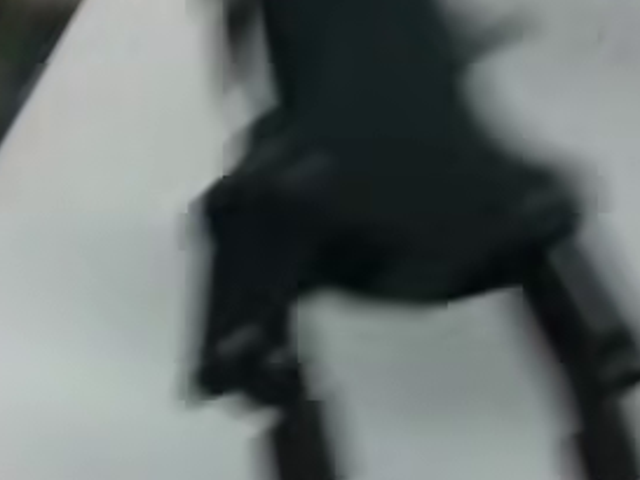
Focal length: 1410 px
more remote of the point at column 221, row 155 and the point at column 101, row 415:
The point at column 221, row 155.
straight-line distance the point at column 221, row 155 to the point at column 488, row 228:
22.7 cm.
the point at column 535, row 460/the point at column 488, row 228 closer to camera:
The point at column 488, row 228.
